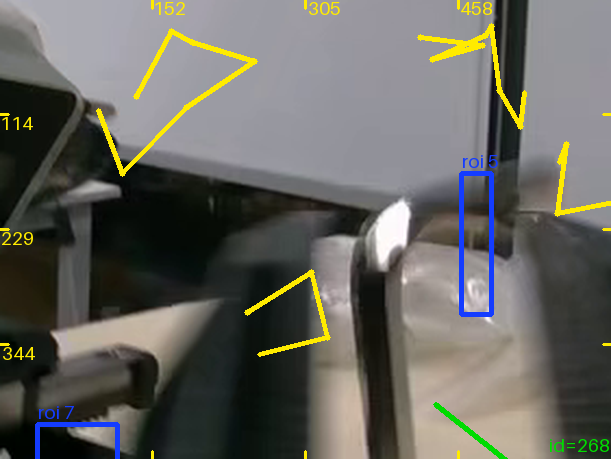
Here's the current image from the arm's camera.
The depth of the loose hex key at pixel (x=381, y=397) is nine centimetres.
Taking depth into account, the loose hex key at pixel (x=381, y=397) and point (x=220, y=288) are two centimetres apart.
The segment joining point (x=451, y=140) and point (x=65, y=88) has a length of eighty-nine centimetres.
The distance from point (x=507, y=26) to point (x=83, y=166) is eighty-two centimetres.
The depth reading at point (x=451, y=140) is one hundred centimetres.
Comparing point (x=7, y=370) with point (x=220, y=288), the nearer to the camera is point (x=220, y=288).
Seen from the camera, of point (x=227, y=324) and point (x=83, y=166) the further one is point (x=83, y=166).
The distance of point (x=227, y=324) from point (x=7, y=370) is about seven centimetres.
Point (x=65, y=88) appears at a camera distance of thirteen centimetres.
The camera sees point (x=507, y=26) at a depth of ninety-two centimetres.
